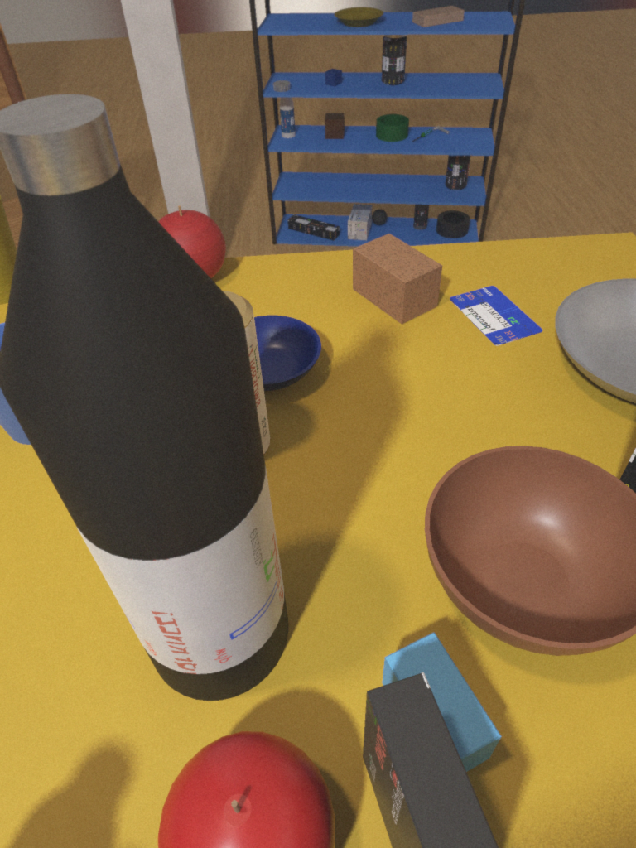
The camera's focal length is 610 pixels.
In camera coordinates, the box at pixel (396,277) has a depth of 576 millimetres.
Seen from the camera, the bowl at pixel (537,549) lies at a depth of 418 millimetres.
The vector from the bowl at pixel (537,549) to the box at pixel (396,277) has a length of 284 millimetres.
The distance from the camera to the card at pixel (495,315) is 607 millimetres.
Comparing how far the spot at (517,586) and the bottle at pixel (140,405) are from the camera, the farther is the spot at (517,586).
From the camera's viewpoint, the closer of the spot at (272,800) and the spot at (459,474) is the spot at (272,800).
